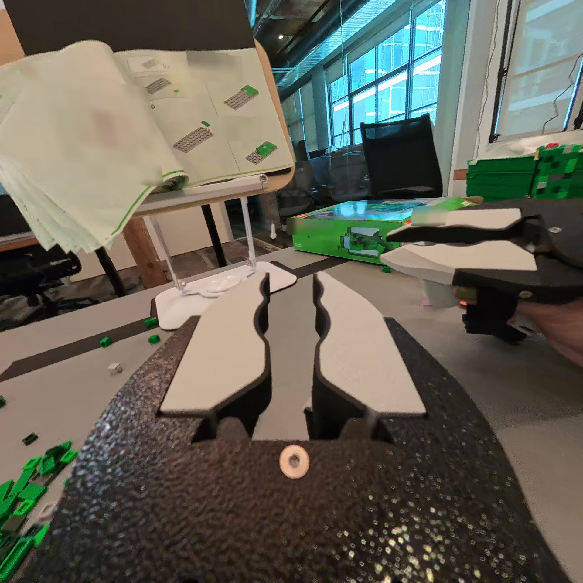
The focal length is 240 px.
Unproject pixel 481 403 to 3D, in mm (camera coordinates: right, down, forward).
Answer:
(137, 81, 177)

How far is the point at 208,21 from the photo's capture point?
34.8 centimetres

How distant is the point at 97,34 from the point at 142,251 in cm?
216.0

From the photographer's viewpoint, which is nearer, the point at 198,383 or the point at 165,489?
the point at 165,489

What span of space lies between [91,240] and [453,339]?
1.306 ft

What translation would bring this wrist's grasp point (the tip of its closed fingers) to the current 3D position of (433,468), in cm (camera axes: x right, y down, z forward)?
(2.8, 4.4, -9.5)

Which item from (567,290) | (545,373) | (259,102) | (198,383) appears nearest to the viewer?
(198,383)

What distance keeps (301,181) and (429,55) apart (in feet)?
9.40

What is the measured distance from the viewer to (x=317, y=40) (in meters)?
4.04

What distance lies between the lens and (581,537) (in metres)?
0.11

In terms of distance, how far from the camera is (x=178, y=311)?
381mm

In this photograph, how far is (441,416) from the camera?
0.203 feet

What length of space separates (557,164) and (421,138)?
1225 millimetres

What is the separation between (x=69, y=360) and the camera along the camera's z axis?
1.014 feet

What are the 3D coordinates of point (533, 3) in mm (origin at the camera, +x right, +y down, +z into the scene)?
(2729, -3250, 2760)

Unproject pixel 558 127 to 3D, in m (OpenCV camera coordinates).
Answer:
(3.143, -1.929, 2.875)

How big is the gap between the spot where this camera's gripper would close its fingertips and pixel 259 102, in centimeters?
37.5

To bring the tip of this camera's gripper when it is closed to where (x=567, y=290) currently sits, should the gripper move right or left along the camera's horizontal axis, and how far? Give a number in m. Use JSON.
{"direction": "right", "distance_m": 0.151}

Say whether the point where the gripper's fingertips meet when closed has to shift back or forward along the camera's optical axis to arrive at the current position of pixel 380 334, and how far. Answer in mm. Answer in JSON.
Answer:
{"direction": "back", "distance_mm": 57}

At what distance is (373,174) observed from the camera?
1.22 metres

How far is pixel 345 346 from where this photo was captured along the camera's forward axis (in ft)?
0.27

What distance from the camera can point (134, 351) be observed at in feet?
1.00

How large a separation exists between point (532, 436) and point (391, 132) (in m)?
1.47

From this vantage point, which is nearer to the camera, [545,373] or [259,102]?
[545,373]

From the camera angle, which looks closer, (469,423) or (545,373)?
(469,423)

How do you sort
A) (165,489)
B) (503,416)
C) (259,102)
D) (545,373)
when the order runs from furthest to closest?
(259,102) → (545,373) → (503,416) → (165,489)

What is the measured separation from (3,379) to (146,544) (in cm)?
41.6
